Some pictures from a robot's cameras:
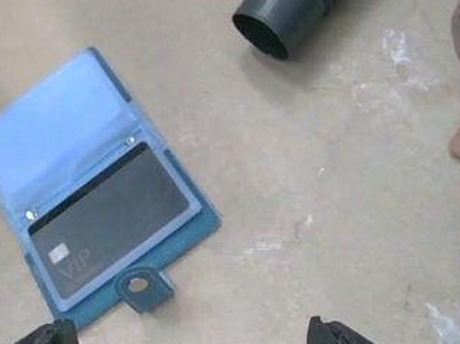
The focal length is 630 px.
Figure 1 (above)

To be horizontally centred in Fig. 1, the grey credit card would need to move right.
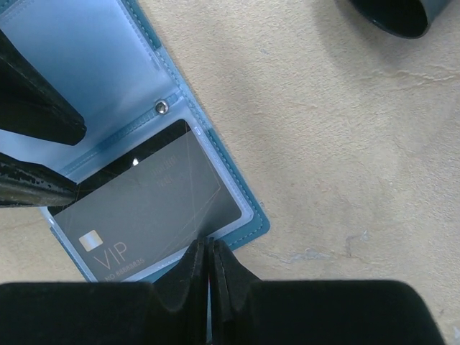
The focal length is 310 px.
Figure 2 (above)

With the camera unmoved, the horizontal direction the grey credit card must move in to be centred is right.
